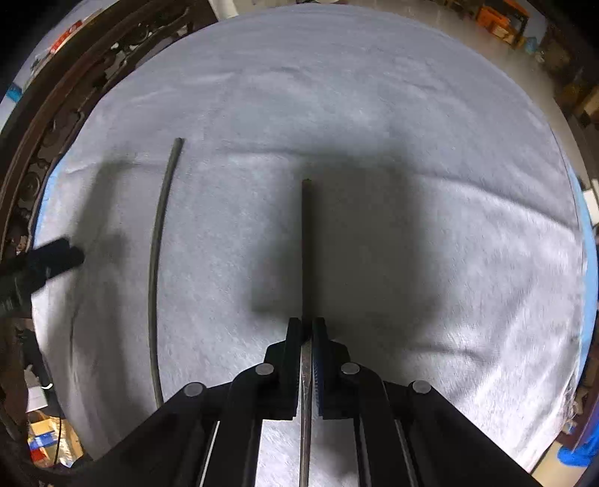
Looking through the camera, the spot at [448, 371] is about 0.111 m away.
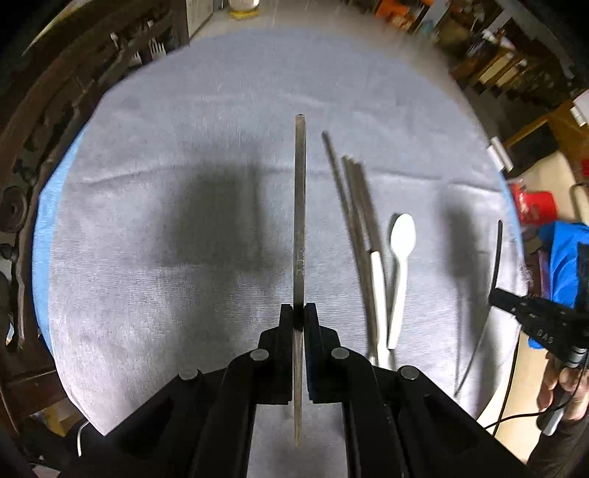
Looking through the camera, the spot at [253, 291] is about 0.203 m away.
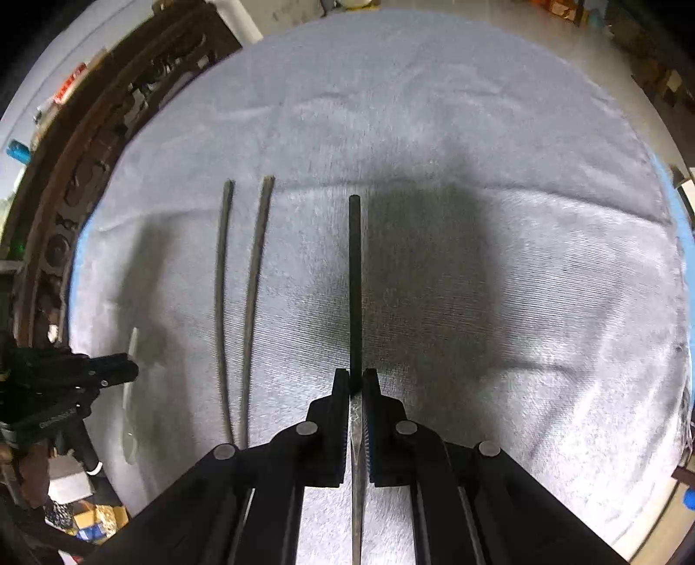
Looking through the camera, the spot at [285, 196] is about 0.178 m away.
